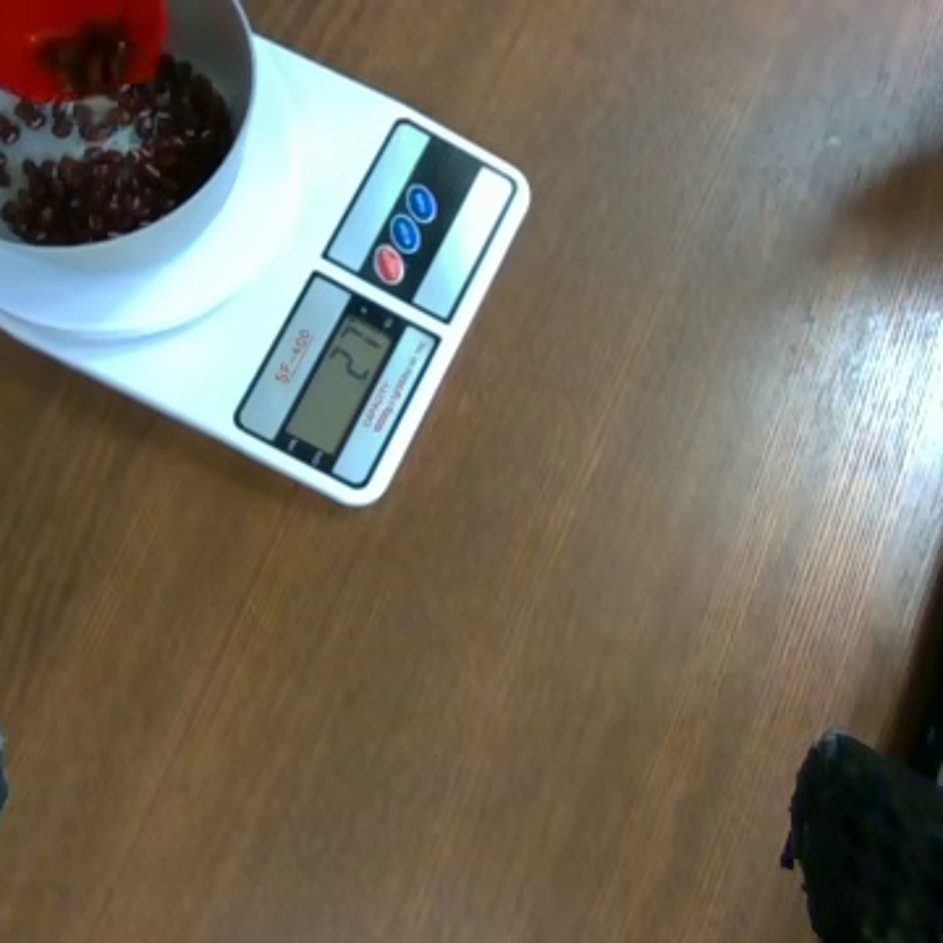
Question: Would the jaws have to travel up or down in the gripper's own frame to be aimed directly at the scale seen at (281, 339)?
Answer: down

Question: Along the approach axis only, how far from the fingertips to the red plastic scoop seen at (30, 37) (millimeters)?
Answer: 207

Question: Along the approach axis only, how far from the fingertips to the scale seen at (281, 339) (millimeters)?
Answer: 241

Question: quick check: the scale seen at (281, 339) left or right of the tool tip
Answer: left

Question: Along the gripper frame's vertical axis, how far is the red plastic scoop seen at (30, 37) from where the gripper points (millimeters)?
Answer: up: 78

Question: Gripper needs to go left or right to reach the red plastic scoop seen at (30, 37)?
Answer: left

